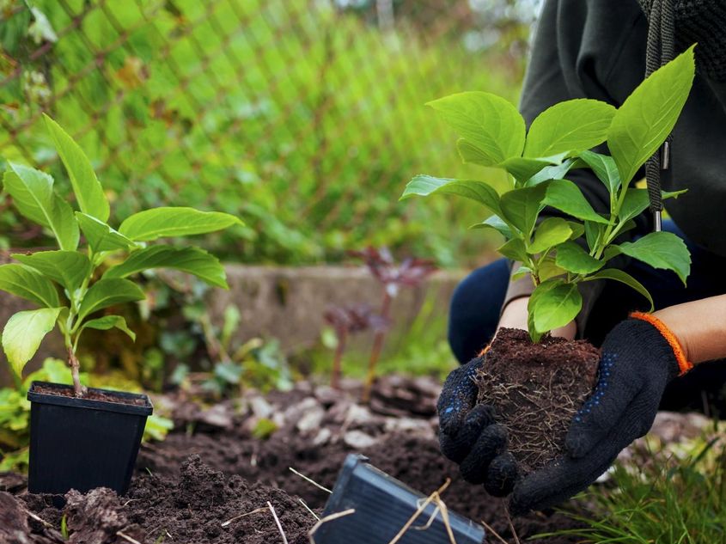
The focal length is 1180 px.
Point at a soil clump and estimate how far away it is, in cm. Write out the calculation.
Location: (535, 390)
Endpoints: (528, 471), (542, 337)
Size in pixels = sqrt((542 - 528)^2 + (471 - 337)^2) = 135 px
True size: about 9.7 cm
Depth = focal length * true size / size in pixels = 1180 * 9.7 / 135 = 84.8 cm
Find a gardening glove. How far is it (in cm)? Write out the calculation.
Location: (609, 411)
Endpoints: (523, 512), (668, 328)
Size in pixels = sqrt((668 - 523)^2 + (512 - 328)^2) = 234 px
True size: about 16.8 cm
Depth = focal length * true size / size in pixels = 1180 * 16.8 / 234 = 84.7 cm
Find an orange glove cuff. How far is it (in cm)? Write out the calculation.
Location: (668, 338)
Endpoints: (642, 311), (691, 368)
Size in pixels = sqrt((691 - 642)^2 + (368 - 311)^2) = 75 px
True size: about 5.6 cm
Depth = focal length * true size / size in pixels = 1180 * 5.6 / 75 = 88.1 cm
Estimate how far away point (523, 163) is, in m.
0.798
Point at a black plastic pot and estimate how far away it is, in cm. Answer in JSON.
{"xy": [373, 532], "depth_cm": 75.4}
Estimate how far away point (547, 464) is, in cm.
84.3
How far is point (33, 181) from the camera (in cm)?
87.1
